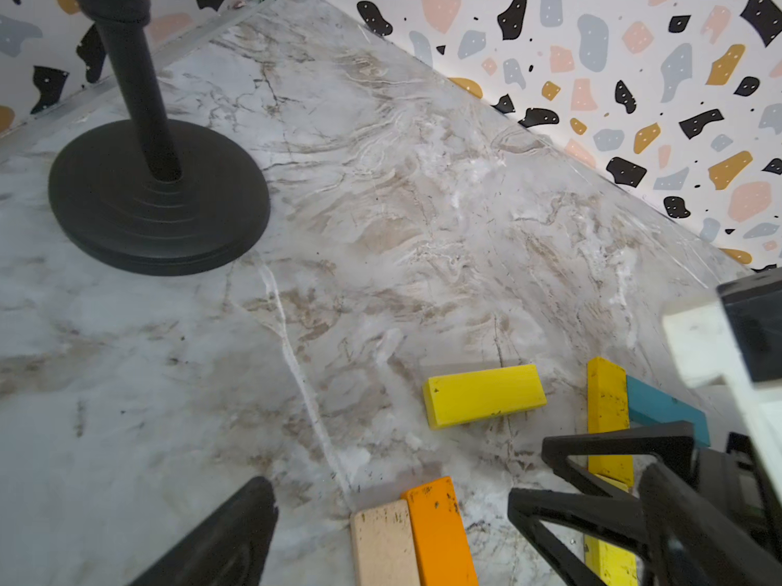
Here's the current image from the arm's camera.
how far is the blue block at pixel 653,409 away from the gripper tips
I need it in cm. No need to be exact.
27
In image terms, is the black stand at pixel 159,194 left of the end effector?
yes
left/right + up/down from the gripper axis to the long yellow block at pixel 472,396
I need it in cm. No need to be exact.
right by 2 and down by 8
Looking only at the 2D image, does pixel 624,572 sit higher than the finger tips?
no
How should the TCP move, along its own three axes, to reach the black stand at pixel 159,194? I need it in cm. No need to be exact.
left by 17, up by 4 and forward by 15
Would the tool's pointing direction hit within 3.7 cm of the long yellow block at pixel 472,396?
no
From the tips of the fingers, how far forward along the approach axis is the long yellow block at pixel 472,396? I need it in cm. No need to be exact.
12
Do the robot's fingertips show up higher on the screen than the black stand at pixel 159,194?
no
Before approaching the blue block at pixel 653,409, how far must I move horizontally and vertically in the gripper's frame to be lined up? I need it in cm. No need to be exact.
right by 18 and down by 13
